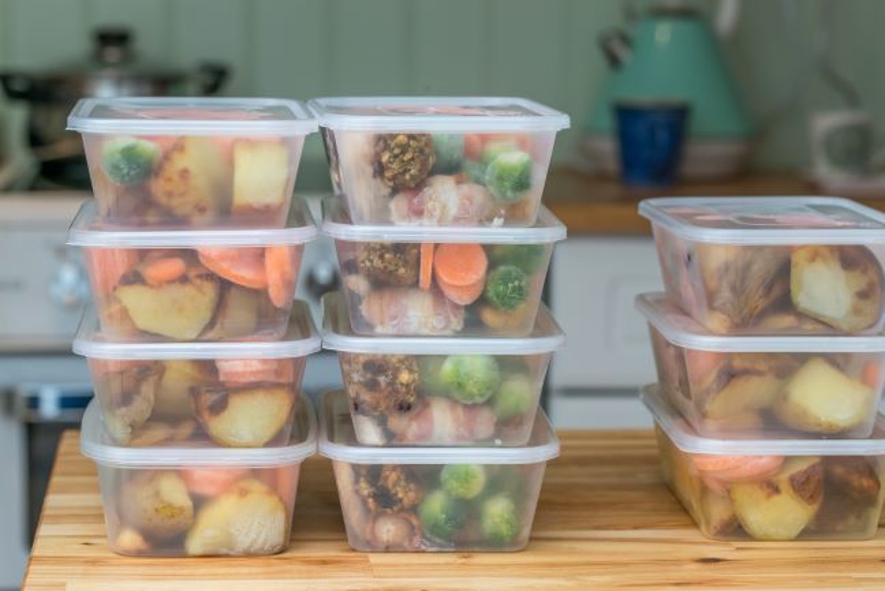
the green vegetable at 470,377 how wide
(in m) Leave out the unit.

0.03

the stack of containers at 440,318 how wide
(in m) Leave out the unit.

0.12

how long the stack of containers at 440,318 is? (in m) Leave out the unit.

0.24

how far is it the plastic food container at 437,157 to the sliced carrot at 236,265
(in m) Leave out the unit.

0.12

